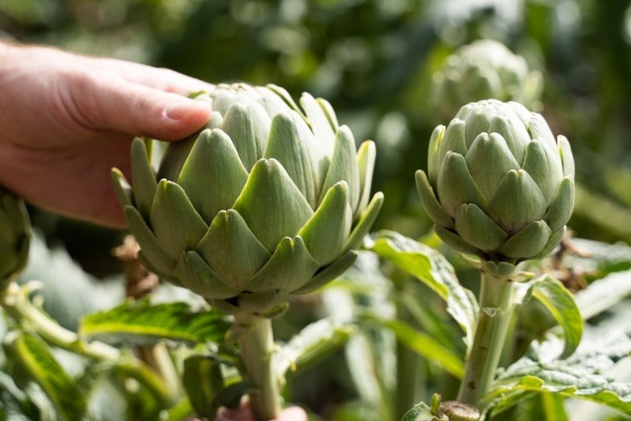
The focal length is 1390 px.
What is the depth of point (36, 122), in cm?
67.4
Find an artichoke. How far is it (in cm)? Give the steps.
Position in the image: (253, 199)
Endpoints: (131, 231), (372, 167)
Apparent span = sqrt((372 - 131)^2 + (231 - 167)^2) = 249 px
Actual span ≈ 10.1 cm
Distance from the camera = focal length * actual span / apparent span = 1390 * 10.1 / 249 = 56.4 cm
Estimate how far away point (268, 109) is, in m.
0.573
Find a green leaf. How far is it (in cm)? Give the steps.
Position in the image: (154, 323)
Endpoints: (81, 323), (230, 323)
Apparent span = 230 - 81 = 149 px
Actual span ≈ 7.0 cm
Distance from the camera = focal length * actual span / apparent span = 1390 * 7.0 / 149 = 65.3 cm
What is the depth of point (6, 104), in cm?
67.8
